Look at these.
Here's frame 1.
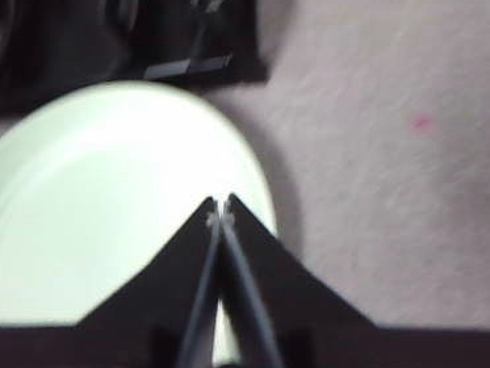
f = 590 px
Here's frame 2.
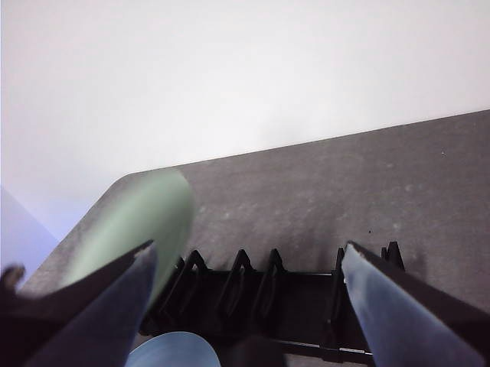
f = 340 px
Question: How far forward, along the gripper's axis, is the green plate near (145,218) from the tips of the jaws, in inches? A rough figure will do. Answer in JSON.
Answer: {"answer_in": 10}

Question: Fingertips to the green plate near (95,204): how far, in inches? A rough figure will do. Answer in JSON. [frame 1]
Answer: {"answer_in": 9}

